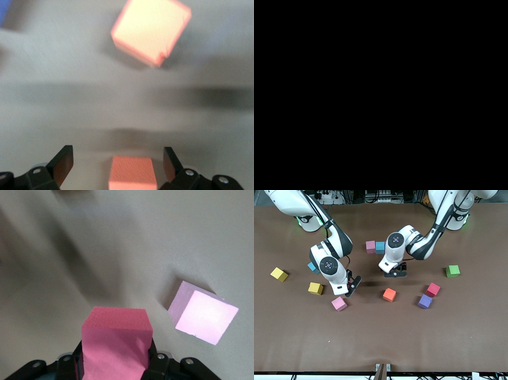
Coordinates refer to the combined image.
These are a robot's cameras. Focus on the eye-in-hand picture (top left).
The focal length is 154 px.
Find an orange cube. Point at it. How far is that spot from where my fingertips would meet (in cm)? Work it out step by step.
Where the fingertips would meet: pixel (118, 154), depth ≈ 16.4 cm
Orange cube: pixel (131, 173), depth ≈ 21.1 cm
Ahead = object depth - fingertip depth = 21.1 - 16.4 = 4.7 cm
Right of the fingertips ≈ 1.5 cm
Down from the fingertips ≈ 4.4 cm
Straight-line distance = √(ahead² + right² + down²) = √(4.7² + 1.5² + 4.4²) = 6.6 cm
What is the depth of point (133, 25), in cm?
15.0
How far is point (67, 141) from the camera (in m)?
0.239
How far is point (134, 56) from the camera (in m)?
0.215
